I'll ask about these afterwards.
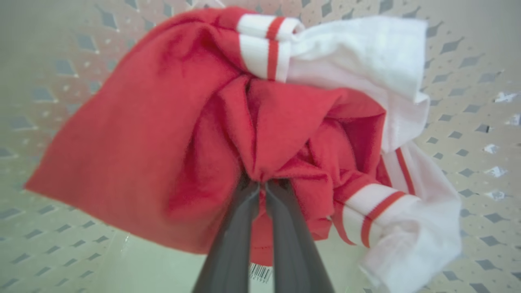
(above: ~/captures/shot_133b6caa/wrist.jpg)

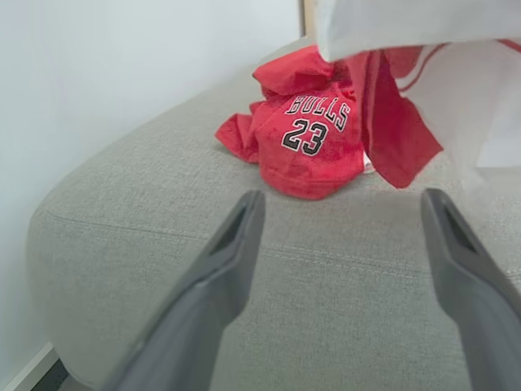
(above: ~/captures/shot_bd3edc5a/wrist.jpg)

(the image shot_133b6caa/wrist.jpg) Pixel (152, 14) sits 17 centimetres from the camera.
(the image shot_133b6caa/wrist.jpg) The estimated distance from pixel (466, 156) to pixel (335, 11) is 19 centimetres.
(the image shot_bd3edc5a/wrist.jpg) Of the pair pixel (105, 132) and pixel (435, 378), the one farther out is pixel (105, 132).
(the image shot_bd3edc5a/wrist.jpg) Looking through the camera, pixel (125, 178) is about 43 centimetres away.
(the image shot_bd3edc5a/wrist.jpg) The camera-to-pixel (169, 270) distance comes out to 37 centimetres.
